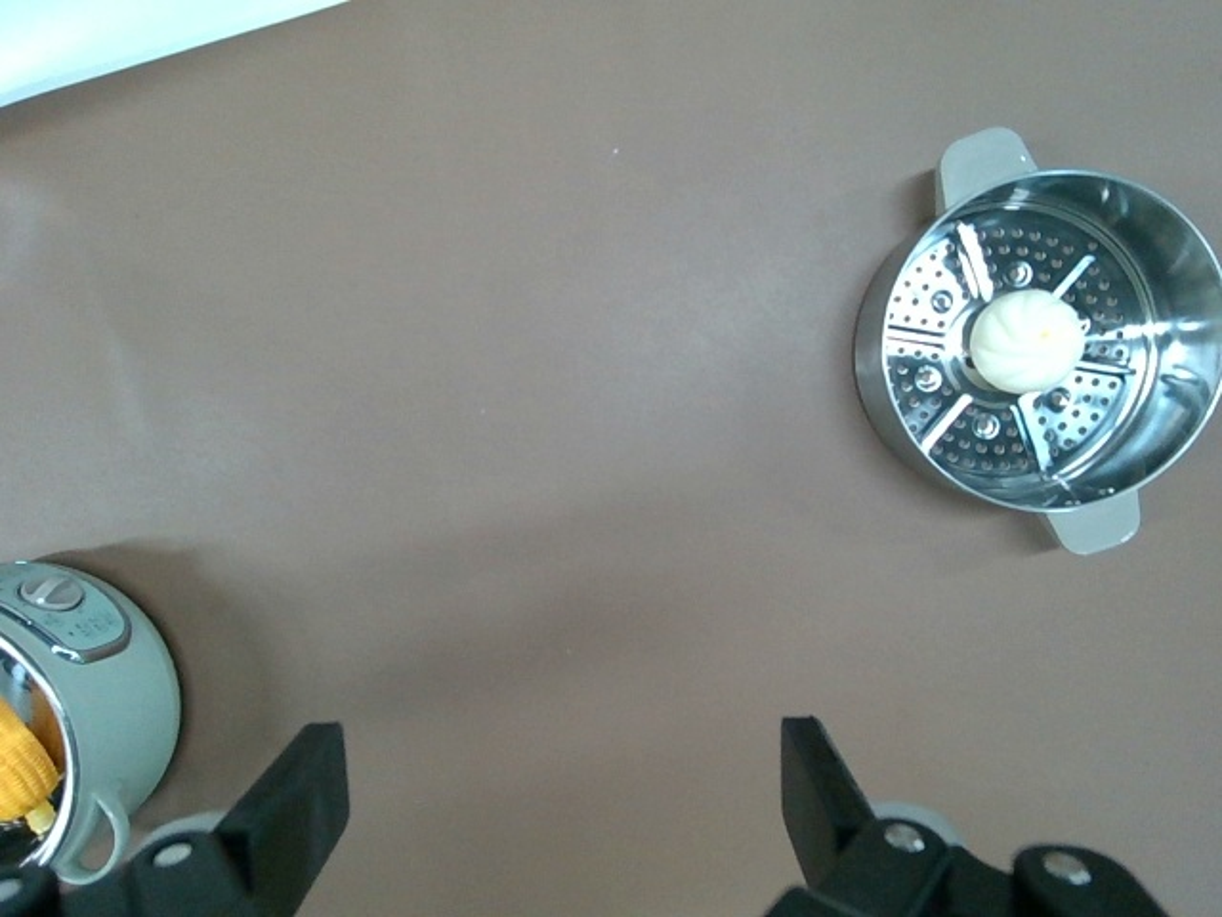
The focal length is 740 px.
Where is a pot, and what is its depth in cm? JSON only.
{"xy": [1062, 449], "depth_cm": 57.6}
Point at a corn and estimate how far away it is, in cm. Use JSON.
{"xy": [31, 768], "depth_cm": 53.2}
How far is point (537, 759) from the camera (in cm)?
63.1
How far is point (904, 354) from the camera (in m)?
0.581
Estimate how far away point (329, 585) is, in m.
0.630
